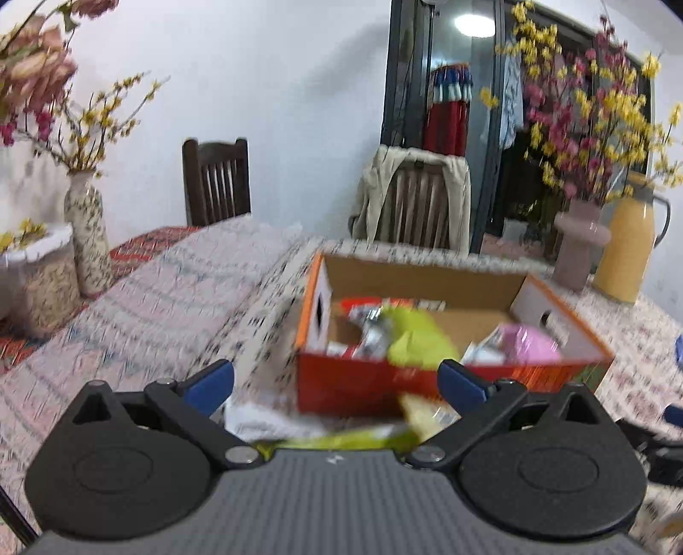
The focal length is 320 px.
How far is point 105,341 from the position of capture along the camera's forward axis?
0.949 ft

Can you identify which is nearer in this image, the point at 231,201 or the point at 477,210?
the point at 231,201

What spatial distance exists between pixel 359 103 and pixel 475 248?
1247 mm

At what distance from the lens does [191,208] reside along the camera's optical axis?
85.3cm

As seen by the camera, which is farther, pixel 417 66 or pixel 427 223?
pixel 417 66

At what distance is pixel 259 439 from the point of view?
0.670ft

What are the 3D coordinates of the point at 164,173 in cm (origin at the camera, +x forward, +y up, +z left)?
(71.0, 28.4, 44.8)

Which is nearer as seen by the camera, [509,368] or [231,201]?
[509,368]

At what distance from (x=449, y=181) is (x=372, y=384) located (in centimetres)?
128.6

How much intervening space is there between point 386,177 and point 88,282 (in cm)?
121.9

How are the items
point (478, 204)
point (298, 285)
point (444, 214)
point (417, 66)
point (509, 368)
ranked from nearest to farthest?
point (509, 368)
point (298, 285)
point (444, 214)
point (417, 66)
point (478, 204)

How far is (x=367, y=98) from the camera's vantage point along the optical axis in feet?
5.62

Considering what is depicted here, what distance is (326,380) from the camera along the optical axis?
0.772ft

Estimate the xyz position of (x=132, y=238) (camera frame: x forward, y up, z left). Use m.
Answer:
(0.625, 0.104, 0.471)

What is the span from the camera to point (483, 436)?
6.7 cm

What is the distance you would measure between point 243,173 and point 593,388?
121.4 centimetres

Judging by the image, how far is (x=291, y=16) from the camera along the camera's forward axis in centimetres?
133.9

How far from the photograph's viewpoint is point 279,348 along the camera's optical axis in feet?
1.11

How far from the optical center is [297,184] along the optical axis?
5.985ft

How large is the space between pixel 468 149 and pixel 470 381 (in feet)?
7.53

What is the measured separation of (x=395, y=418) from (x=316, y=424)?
0.07m

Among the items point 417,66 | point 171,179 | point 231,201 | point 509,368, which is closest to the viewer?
point 509,368

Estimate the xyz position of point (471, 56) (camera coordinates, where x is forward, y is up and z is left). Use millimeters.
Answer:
(1628, 1546, -922)
